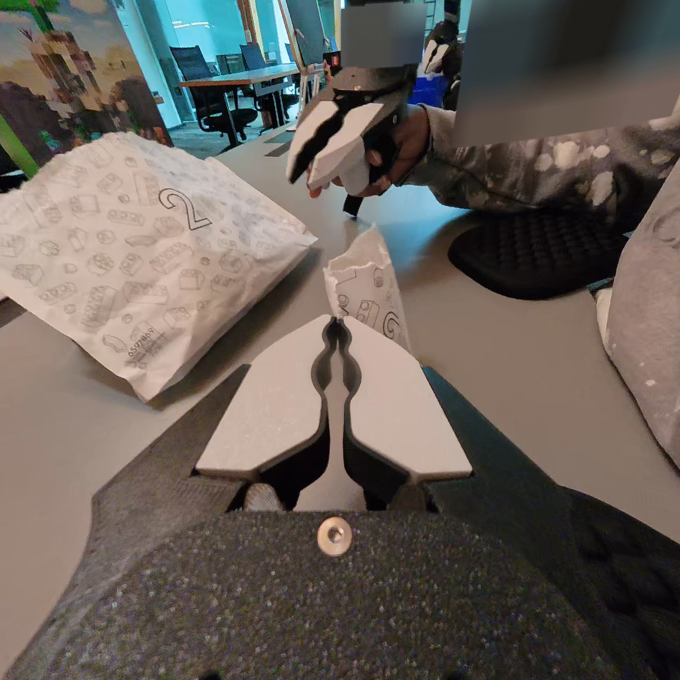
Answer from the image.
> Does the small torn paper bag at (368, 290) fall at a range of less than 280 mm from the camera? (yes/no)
yes
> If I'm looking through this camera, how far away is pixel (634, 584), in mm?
Close to 113 mm.
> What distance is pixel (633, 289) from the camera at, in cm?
21.0 cm, roughly.
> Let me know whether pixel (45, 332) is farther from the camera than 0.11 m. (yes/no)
yes
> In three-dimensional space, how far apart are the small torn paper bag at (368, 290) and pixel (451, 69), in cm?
About 112.2 cm.
